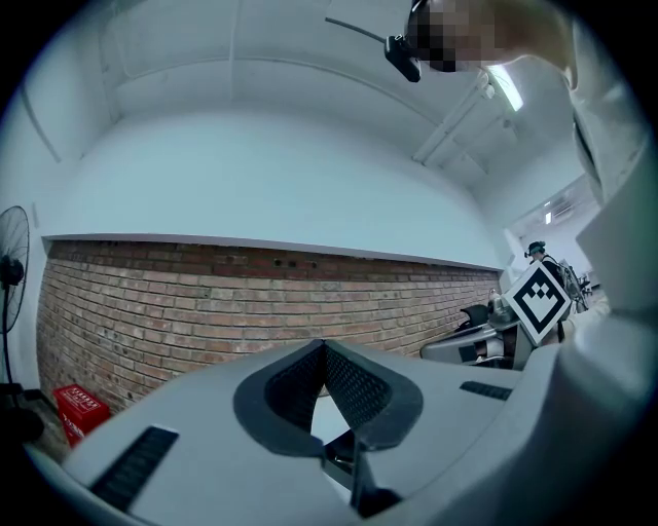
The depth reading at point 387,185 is 117.9 centimeters.
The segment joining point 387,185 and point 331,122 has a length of 97.7 centimeters.
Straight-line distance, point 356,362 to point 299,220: 77.4 centimeters.
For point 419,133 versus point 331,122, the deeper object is point 419,133.
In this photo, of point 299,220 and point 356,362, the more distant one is point 299,220.
